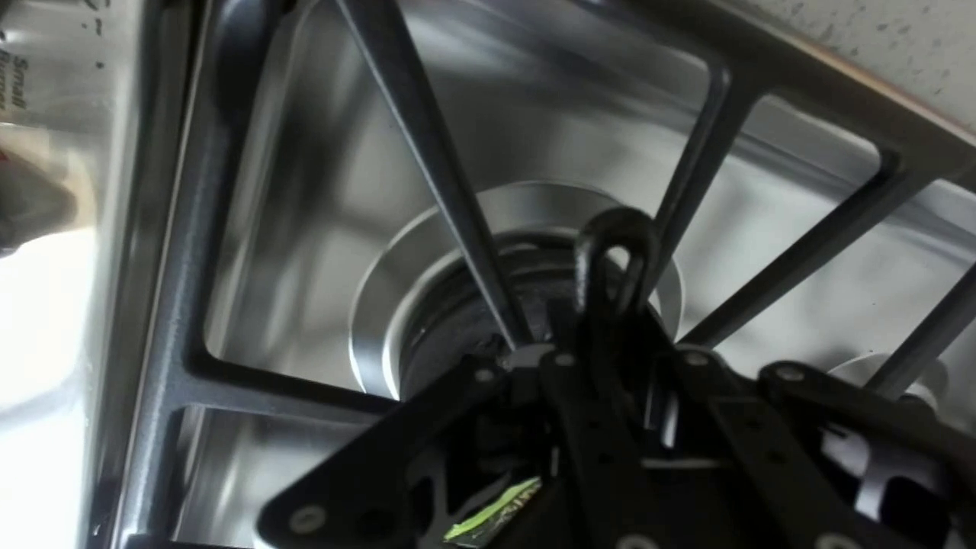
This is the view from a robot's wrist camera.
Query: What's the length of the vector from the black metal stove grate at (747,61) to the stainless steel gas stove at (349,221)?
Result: 14.4 centimetres.
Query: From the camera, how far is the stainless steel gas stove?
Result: 21.5 centimetres.
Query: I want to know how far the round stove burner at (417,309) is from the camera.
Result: 22.8 centimetres.
